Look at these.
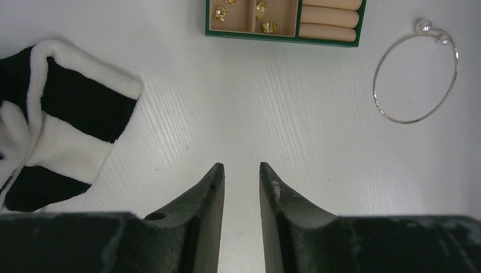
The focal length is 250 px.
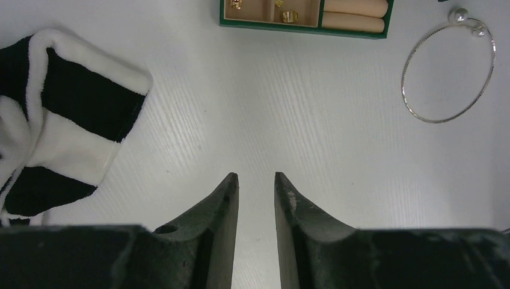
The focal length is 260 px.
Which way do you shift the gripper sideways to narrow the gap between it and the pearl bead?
right
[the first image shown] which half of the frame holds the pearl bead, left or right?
right
